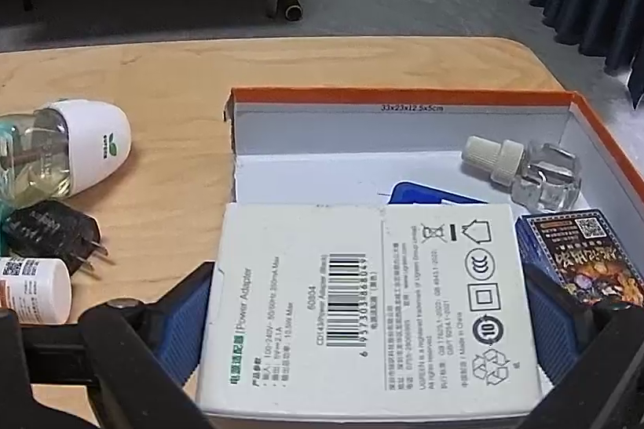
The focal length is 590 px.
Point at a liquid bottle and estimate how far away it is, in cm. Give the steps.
Location: (539, 172)
Edges: (517, 203), (523, 144)
Size in the image = sqrt((523 - 517)**2 + (203 - 144)**2) = 59 px
Actual size ~ 3.6 cm
Distance = focal length * actual size / size in the image = 590 * 3.6 / 59 = 36.0 cm
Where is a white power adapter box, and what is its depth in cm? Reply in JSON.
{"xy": [348, 321], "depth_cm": 12.2}
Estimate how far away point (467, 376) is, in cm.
11.4
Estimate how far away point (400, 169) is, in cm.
36.2
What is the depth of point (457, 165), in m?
0.37
